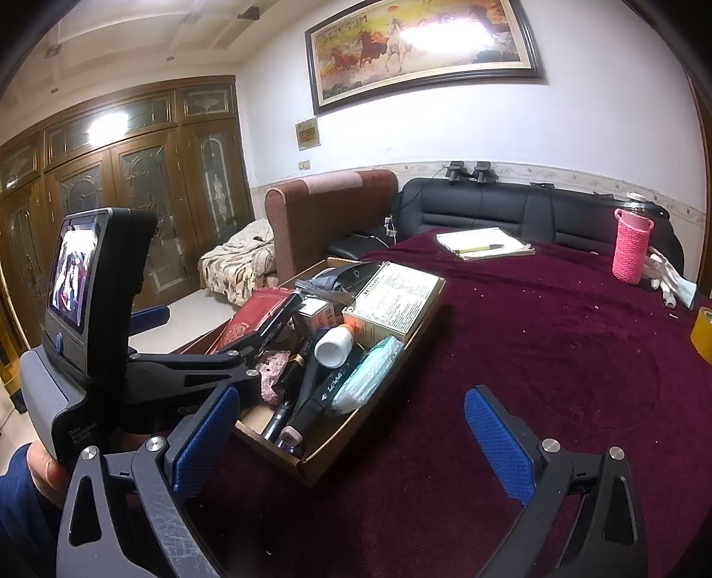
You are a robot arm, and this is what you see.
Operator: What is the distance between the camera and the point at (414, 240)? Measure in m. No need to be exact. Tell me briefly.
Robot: Estimated at 0.7 m.
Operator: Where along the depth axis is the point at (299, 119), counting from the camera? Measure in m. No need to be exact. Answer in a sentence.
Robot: It's 2.2 m away.
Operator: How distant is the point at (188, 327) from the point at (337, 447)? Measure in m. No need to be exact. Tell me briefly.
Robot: Straight line: 2.3 m.
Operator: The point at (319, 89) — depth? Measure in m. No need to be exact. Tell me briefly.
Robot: 1.9 m or so.
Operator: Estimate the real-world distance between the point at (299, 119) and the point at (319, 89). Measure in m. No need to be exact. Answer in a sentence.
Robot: That's roughly 0.4 m.
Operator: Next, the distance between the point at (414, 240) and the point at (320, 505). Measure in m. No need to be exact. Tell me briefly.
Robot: Approximately 0.6 m.
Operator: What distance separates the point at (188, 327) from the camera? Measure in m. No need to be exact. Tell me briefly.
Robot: Maybe 2.0 m.
